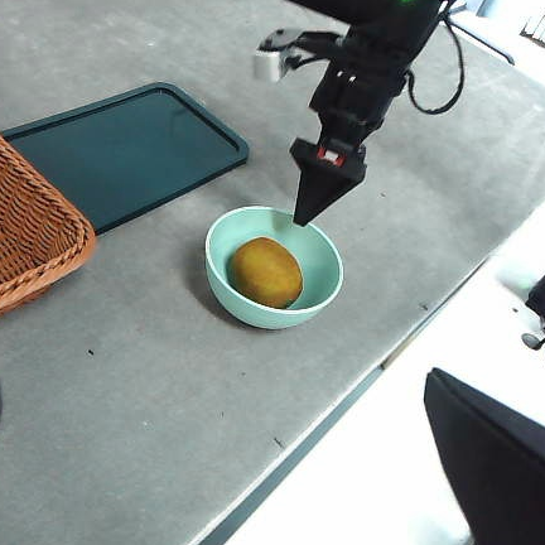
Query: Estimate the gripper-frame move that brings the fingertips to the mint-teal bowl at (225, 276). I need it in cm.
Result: Move 0.8 cm right, 13.2 cm down and 36.7 cm forward.
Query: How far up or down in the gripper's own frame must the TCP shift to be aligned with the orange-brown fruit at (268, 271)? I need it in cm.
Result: Move the gripper 11.6 cm down.
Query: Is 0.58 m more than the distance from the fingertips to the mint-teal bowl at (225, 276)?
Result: Yes
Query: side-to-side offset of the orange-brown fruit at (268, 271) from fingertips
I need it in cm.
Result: I'd say 4.4 cm right.
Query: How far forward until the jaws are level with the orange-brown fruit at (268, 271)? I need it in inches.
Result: 13.4 in forward.
